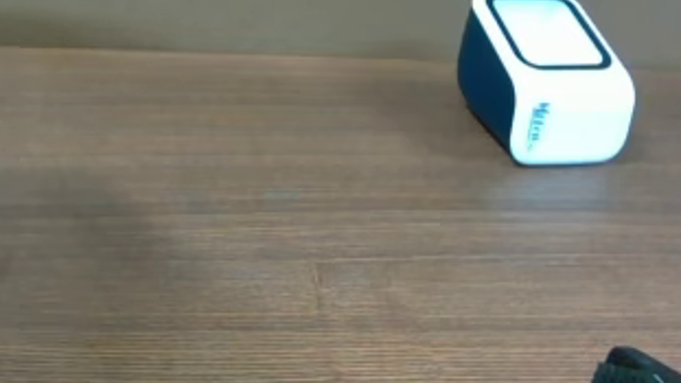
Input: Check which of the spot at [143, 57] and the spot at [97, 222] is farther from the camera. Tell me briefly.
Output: The spot at [143, 57], by depth.
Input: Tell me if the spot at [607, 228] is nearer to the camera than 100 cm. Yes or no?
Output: Yes.
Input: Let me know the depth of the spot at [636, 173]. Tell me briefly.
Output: Roughly 52.6 cm from the viewpoint.
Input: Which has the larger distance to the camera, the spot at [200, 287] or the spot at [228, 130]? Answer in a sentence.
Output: That would be the spot at [228, 130].
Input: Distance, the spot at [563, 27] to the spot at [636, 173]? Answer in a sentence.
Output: It comes to 11.4 cm.
